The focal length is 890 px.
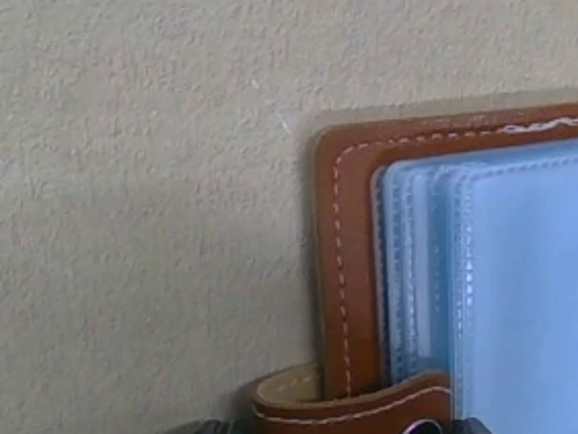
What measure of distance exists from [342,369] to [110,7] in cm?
6.7

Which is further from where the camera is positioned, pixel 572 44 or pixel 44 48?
pixel 572 44

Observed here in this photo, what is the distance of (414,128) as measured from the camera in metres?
0.146

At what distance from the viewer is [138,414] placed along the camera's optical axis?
0.478 ft

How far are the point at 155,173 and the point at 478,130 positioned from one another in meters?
0.053

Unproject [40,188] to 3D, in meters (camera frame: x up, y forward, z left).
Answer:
(0.004, 0.134, 0.036)

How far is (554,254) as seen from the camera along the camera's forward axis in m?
0.148

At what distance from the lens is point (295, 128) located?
14.3 cm

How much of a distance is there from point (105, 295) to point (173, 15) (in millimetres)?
43

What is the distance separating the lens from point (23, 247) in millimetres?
135

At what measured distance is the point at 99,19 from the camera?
0.430ft

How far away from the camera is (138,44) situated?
13.3 cm

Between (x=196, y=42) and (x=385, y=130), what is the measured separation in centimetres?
3.3

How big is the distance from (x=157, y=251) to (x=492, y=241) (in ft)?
0.178

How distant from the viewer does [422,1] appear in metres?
0.144

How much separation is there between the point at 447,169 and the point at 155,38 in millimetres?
49

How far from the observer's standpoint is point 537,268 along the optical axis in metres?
0.148

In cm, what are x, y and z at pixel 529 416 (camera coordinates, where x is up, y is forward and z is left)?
(-3.6, 15.5, -4.4)

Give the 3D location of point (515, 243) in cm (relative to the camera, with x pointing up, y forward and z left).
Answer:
(-0.4, 14.6, -3.8)
